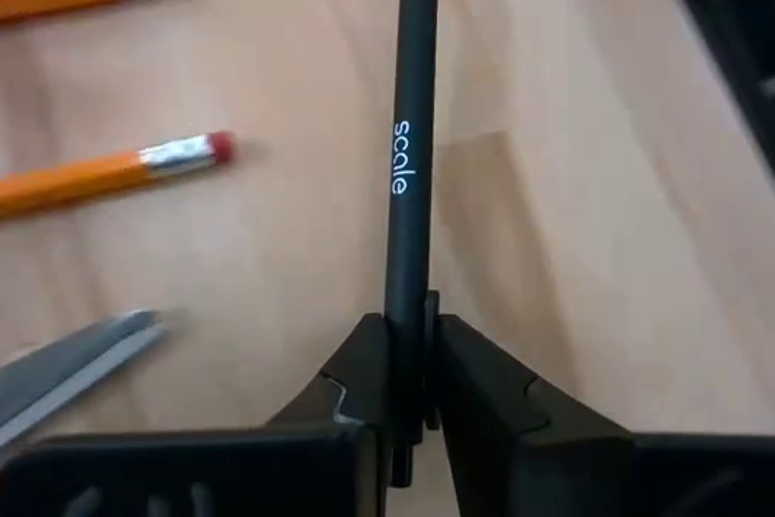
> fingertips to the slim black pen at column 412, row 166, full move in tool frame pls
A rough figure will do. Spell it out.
Left three millimetres, up thirty-nine millimetres, forward seven millimetres.
